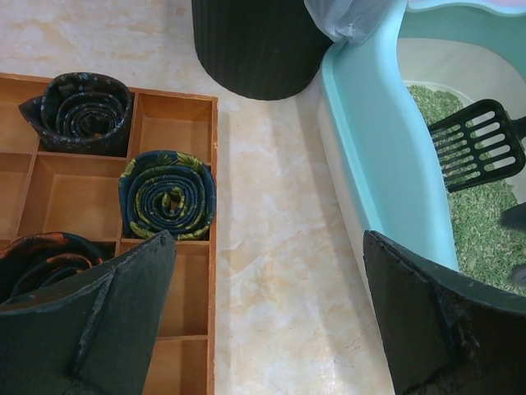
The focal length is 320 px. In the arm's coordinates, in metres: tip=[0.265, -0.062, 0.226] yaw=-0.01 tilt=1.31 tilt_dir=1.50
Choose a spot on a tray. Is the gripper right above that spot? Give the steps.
Tray: pixel (53, 191)
Going straight down, the gripper lands at: (229, 300)
Offset right in the picture ≈ -0.192 m
Offset up in the picture ≈ 0.101 m
Picture right, in the arm's axes = (cos(yaw), sin(yaw)) = (cos(-0.01), sin(-0.01)) = (1.000, -0.010)
Picture up, in the arm's axes = (-sin(yaw), cos(yaw)) = (0.010, 1.000)
Move = offset right * picture right + offset up * picture up = -0.192 * (1.000, -0.010) + 0.101 * (0.010, 1.000) = (-0.191, 0.103) m
New position = tip + move = (0.265, -0.062) + (-0.191, 0.103) = (0.074, 0.041) m
Distance to move = sqrt((-0.191)^2 + 0.103^2) = 0.217 m
Lined up (within 0.02 m)? 0.217 >= 0.02, so no
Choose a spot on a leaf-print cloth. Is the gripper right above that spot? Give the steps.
Leaf-print cloth: pixel (167, 187)
Going straight down, the gripper lands at: (229, 300)
Offset right in the picture ≈ -0.073 m
Offset up in the picture ≈ 0.102 m
Picture right, in the arm's axes = (cos(yaw), sin(yaw)) = (cos(-0.01), sin(-0.01)) = (1.000, -0.010)
Picture up, in the arm's axes = (-sin(yaw), cos(yaw)) = (0.010, 1.000)
Move = offset right * picture right + offset up * picture up = -0.073 * (1.000, -0.010) + 0.102 * (0.010, 1.000) = (-0.072, 0.103) m
New position = tip + move = (0.265, -0.062) + (-0.072, 0.103) = (0.193, 0.041) m
Distance to move = sqrt((-0.072)^2 + 0.103^2) = 0.126 m
Lined up (within 0.02 m)? 0.126 >= 0.02, so no
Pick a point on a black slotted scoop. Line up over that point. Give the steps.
Black slotted scoop: pixel (470, 147)
Going straight down, the gripper lands at: (229, 300)
Offset right in the picture ≈ 0.308 m
Offset up in the picture ≈ 0.199 m
Picture right, in the arm's axes = (cos(yaw), sin(yaw)) = (cos(-0.01), sin(-0.01)) = (1.000, -0.010)
Picture up, in the arm's axes = (-sin(yaw), cos(yaw)) = (0.010, 1.000)
Move = offset right * picture right + offset up * picture up = 0.308 * (1.000, -0.010) + 0.199 * (0.010, 1.000) = (0.310, 0.196) m
New position = tip + move = (0.265, -0.062) + (0.310, 0.196) = (0.575, 0.134) m
Distance to move = sqrt(0.310^2 + 0.196^2) = 0.367 m
Lined up before the move (within 0.02 m)? 0.367 >= 0.02, so no
